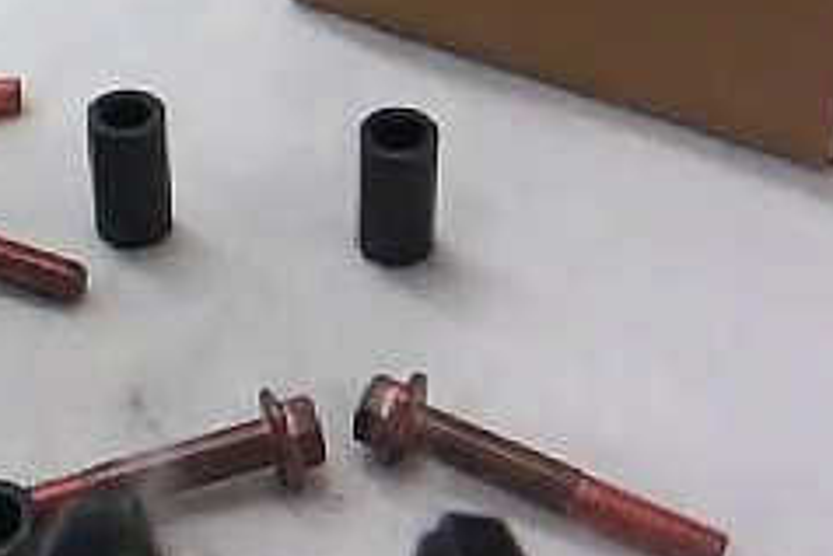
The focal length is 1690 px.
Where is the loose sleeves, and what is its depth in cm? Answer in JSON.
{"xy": [127, 162], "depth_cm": 36.2}
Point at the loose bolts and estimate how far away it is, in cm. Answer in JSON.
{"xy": [537, 473], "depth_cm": 32.2}
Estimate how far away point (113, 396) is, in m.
0.345
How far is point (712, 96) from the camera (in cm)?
39.7
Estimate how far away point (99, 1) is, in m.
0.444
